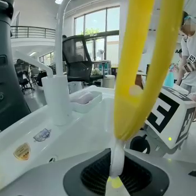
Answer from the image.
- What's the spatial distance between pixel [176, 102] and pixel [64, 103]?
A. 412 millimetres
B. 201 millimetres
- B
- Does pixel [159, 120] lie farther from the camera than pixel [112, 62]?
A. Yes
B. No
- B
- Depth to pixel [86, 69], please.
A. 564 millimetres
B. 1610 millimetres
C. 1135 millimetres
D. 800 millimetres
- C
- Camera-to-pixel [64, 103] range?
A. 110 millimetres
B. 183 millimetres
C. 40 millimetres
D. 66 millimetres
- B
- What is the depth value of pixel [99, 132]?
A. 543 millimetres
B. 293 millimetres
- B
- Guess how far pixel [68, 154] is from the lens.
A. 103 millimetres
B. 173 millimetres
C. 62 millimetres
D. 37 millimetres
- B
